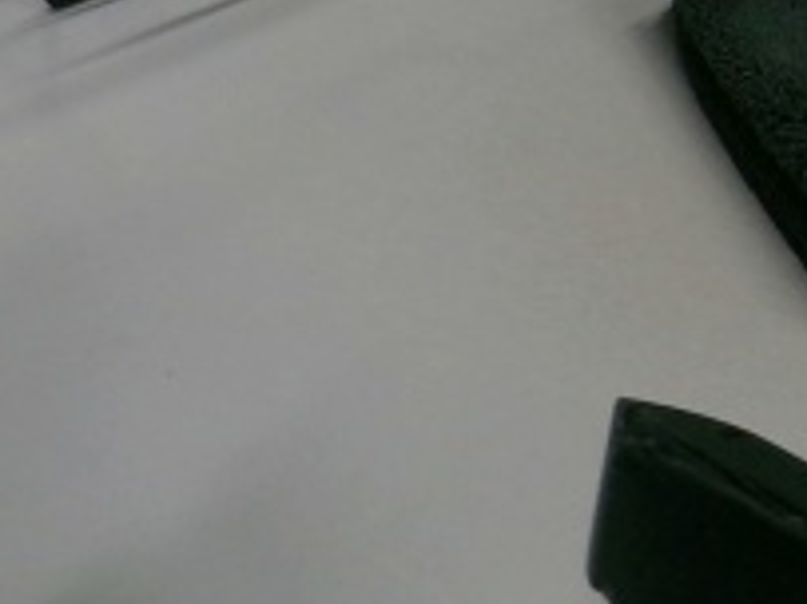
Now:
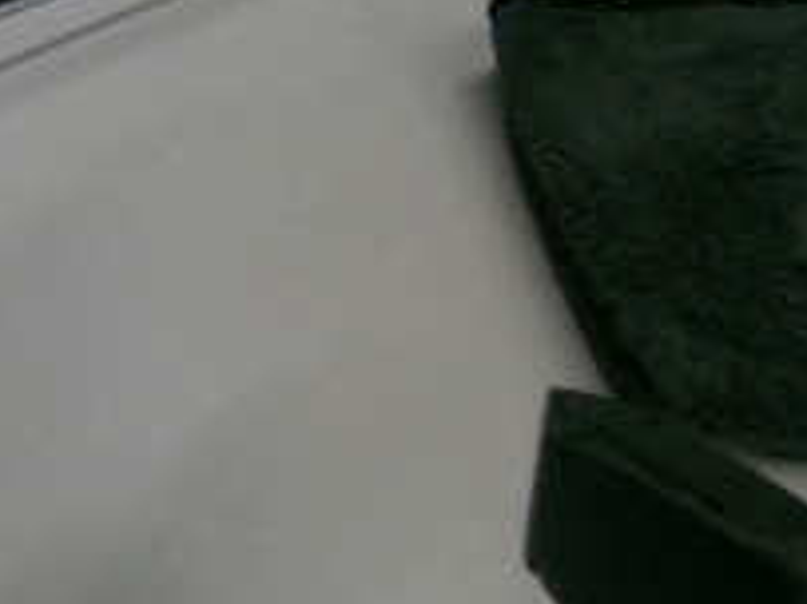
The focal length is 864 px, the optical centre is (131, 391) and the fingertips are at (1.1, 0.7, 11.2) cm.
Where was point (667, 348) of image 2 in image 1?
out of view
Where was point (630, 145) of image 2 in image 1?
out of view
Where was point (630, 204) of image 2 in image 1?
out of view
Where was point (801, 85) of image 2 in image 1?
out of view
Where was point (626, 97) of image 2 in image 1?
out of view
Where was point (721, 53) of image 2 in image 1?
out of view
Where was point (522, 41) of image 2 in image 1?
out of view
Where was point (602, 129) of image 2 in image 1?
[792, 51]
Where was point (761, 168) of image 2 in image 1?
out of view
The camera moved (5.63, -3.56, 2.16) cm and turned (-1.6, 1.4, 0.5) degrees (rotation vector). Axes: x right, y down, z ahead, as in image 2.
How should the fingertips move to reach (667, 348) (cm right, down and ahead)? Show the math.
In image 1: out of view, so can't triangulate
Depth by eye ≈ 18.0 cm
Right of the camera = (x − centre x) × depth / focal length = (667 − 131) × 18.0 / 864 = 11.2 cm
Down from the camera = (y − centre y) × depth / focal length = (348 − 391) × 18.0 / 864 = -0.9 cm
Offset = (right, down, depth) − fingertips = (11.2, -0.9, 18.0) − (1.1, 0.7, 11.2) = (10.1, -1.6, 6.8) cm
Between the fingers? no
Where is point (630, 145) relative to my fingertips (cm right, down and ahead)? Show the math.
In image 1: out of view, so can't triangulate
Depth by eye ≈ 20.7 cm
Right of the camera ≈ 12.1 cm
Down from the camera ≈ -6.0 cm
Offset = (right, down, depth) − fingertips = (12.1, -6.0, 20.7) − (1.1, 0.7, 11.2) = (11.0, -6.7, 9.5) cm
Between the fingers? no
